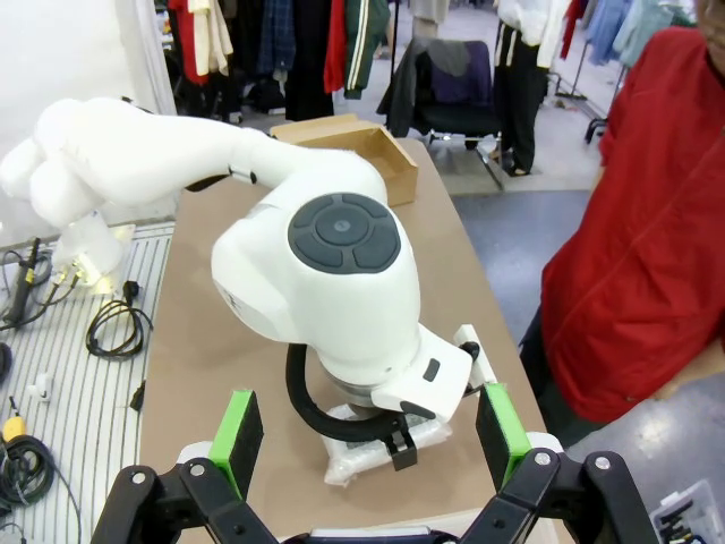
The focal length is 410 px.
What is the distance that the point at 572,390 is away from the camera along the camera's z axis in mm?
682

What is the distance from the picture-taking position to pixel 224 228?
80.9cm

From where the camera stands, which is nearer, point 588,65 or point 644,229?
point 644,229

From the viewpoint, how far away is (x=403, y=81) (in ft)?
6.94

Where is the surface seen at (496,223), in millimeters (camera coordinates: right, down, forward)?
(744, -319, 2196)

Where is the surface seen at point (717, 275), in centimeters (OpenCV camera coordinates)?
(45.0, -0.7, 38.3)

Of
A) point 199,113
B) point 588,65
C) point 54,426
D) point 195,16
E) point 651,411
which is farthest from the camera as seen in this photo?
point 588,65

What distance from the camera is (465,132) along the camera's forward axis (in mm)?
2144

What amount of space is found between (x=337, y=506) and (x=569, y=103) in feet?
13.39

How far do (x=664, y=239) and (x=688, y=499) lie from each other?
1.43 metres

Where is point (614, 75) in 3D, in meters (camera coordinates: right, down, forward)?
(3.155, -2.579, 4.023)

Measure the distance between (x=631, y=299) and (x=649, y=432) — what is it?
1402 mm

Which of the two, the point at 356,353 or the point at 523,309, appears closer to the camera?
the point at 356,353

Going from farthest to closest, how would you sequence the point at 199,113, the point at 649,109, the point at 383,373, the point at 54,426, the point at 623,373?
the point at 199,113
the point at 54,426
the point at 623,373
the point at 649,109
the point at 383,373

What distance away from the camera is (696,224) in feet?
1.28

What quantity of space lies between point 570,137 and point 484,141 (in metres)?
0.91

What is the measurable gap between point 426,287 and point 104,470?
688mm

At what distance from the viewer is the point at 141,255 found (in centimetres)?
94.1

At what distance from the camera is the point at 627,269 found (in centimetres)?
51.7

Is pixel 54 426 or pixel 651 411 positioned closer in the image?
pixel 54 426

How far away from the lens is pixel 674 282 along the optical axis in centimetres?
44.7

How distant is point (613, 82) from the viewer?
12.715 feet

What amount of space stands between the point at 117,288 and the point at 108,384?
25.5cm
